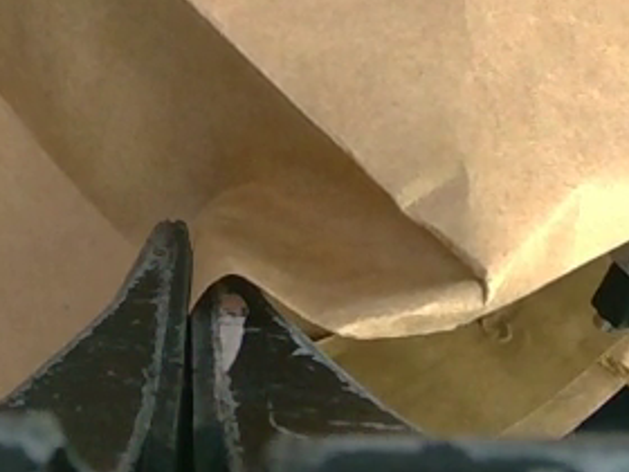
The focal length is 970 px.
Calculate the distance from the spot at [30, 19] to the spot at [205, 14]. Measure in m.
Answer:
0.041 m.
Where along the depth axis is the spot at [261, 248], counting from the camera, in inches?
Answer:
4.7 in.
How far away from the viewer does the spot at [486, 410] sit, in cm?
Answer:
22.4 cm.
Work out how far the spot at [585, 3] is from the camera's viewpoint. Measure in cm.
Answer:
14.2 cm.
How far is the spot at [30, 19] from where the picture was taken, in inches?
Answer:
5.8 in.
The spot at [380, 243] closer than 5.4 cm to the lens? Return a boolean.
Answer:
False
